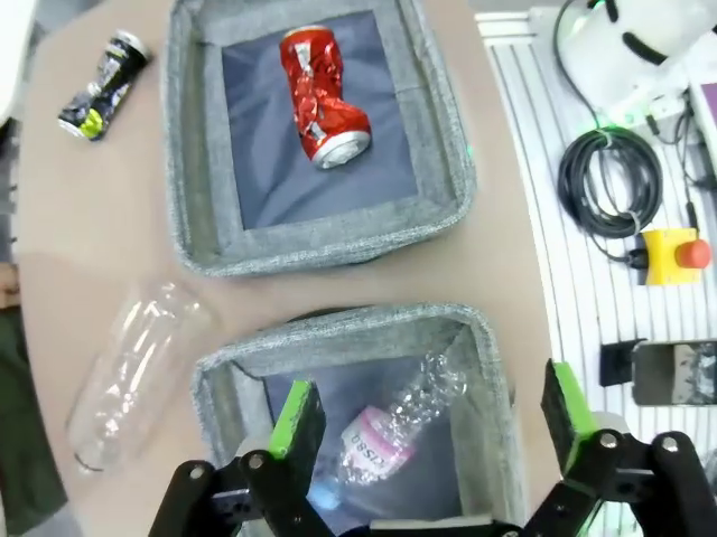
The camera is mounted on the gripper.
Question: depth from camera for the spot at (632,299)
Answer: 0.468m.

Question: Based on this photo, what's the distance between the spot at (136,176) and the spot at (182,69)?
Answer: 0.128m.

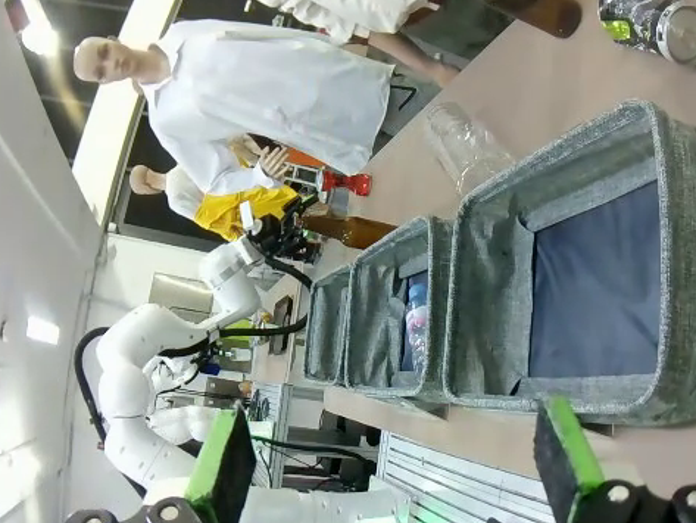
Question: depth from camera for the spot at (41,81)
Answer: 3.349m.

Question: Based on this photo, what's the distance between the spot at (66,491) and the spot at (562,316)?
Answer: 5.436m.

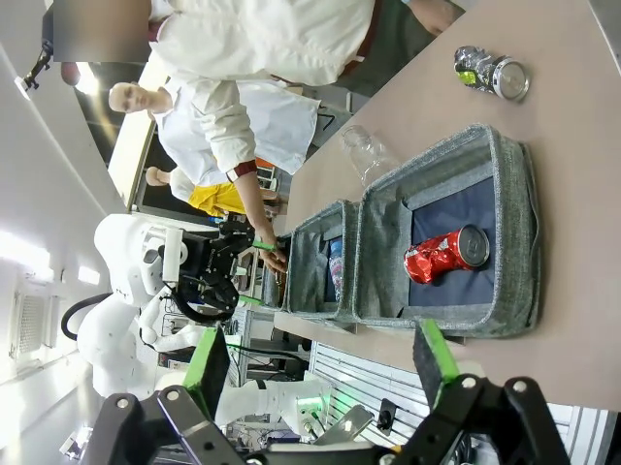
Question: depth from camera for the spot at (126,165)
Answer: 4.491m.

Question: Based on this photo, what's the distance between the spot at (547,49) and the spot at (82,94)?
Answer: 3.923m.

